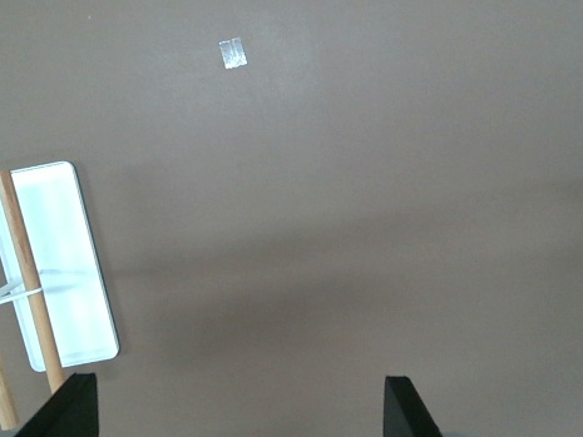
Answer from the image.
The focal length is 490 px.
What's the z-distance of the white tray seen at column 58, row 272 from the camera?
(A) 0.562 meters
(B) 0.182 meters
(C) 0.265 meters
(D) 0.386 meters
A
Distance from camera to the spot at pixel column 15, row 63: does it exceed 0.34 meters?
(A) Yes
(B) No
A
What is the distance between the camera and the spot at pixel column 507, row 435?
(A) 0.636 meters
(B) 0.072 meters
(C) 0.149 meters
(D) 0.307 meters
A
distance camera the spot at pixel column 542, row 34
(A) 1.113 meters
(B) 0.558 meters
B
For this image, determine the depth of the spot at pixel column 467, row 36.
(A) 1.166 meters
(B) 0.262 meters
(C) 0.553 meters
C
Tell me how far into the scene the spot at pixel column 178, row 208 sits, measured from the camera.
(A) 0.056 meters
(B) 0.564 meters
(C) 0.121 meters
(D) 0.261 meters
B
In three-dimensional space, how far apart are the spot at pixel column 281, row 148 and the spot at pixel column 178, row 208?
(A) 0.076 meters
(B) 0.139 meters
B
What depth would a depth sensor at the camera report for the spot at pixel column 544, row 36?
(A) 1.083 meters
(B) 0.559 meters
B
